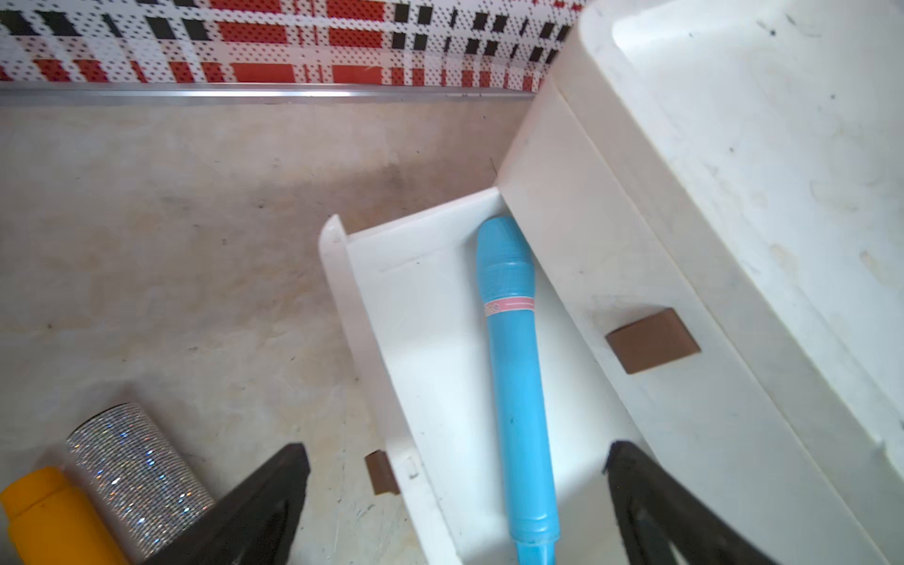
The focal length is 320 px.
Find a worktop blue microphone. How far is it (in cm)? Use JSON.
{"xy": [504, 252], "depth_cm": 22.5}
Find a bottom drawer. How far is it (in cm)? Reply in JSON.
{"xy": [440, 403], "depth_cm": 22.2}
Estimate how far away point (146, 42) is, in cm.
34.0
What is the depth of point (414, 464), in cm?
15.1
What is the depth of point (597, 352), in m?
0.184
